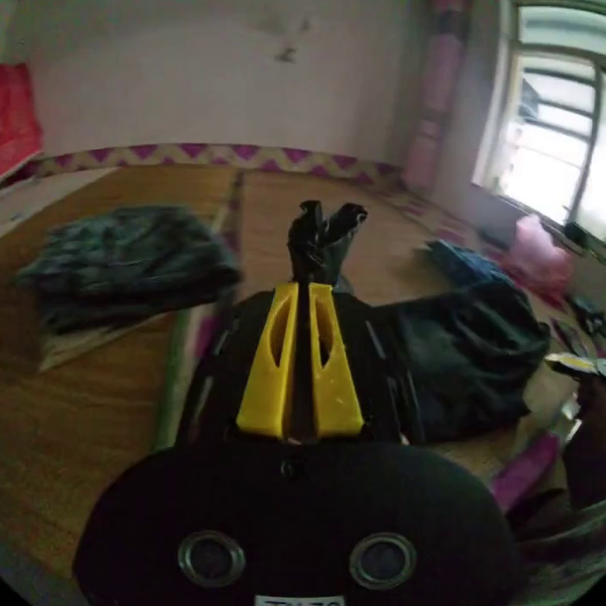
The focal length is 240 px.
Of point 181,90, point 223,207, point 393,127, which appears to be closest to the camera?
point 223,207

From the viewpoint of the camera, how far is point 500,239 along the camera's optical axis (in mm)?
1441

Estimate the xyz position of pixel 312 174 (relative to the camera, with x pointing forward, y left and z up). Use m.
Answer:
(2.071, -0.088, 1.189)

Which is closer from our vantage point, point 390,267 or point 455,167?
point 390,267

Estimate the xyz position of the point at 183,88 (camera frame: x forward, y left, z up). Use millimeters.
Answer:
(1364, 994, 1724)

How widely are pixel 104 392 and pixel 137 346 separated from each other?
0.11 metres

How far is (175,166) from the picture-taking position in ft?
5.51

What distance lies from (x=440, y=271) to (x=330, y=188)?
1.14 m

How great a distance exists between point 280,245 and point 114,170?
6.042 feet

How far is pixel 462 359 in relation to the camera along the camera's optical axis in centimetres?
49.7

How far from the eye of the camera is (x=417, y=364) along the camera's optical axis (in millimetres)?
482

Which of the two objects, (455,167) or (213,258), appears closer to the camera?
(213,258)

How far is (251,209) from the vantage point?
41.90 inches

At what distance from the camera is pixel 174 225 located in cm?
51.7

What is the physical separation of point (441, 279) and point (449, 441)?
0.62 meters

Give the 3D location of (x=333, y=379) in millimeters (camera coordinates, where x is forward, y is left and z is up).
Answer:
(77, -10, -25)

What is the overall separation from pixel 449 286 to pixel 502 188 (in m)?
1.48

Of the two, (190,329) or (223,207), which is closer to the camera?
(190,329)

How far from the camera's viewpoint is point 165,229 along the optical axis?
50.6 centimetres

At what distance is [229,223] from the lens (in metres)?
0.90

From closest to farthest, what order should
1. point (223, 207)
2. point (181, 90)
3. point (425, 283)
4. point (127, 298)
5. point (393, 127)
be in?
point (127, 298) < point (425, 283) < point (223, 207) < point (181, 90) < point (393, 127)

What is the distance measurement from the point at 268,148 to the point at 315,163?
477 mm

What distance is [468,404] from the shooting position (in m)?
0.39
